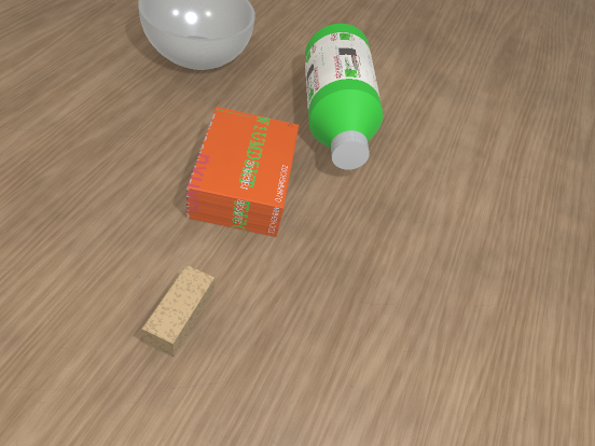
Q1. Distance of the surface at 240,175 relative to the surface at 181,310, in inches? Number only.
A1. 4.4

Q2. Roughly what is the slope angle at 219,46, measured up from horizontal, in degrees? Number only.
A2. 86

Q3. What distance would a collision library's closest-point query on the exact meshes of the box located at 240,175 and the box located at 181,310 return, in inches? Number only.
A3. 2.1

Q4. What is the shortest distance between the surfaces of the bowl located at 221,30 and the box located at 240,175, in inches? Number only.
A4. 2.9

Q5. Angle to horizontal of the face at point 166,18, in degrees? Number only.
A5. 54

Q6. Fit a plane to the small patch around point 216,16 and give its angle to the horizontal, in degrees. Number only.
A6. 57

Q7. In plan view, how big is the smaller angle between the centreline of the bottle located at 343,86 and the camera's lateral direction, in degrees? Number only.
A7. 88

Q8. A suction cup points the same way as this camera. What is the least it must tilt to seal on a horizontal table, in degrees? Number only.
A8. 41

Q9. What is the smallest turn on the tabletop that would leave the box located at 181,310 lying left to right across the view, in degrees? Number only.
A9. 68

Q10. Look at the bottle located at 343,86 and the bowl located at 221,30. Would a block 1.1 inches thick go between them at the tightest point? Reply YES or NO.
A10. YES

